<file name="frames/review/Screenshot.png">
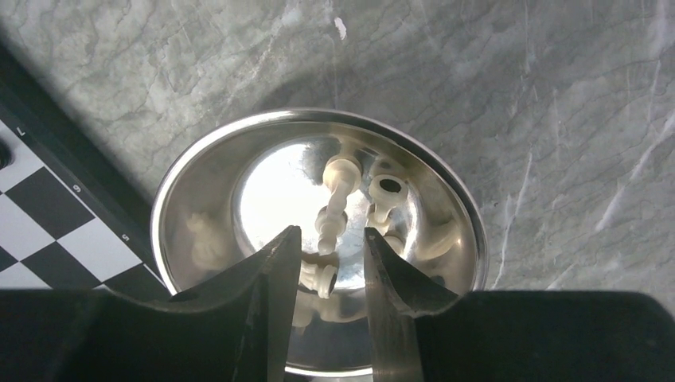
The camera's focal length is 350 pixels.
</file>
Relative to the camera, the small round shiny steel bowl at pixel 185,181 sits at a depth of 13.4 cm.
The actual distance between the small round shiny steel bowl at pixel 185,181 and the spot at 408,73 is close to 10.0 cm.
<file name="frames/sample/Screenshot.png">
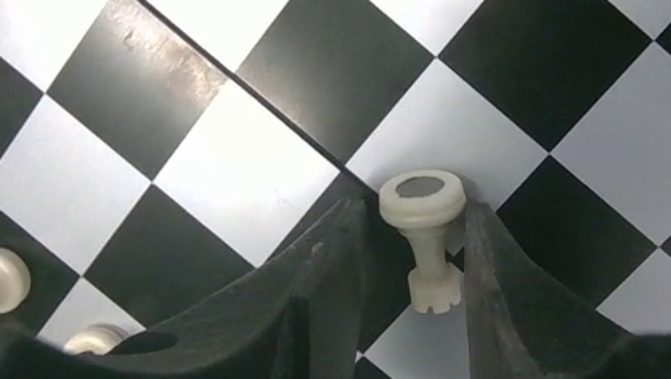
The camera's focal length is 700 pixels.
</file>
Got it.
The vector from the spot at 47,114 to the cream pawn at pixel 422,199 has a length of 9.1 cm.
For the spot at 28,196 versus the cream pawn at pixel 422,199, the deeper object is the spot at 28,196.
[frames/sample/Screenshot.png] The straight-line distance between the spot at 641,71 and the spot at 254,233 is 9.3 cm.
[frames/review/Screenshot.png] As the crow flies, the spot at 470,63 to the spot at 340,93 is 5.5 cm.
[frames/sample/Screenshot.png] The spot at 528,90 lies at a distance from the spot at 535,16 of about 1.5 cm.
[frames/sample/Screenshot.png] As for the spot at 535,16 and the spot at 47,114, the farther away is the spot at 47,114.
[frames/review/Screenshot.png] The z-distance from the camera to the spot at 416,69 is 14.2 cm.
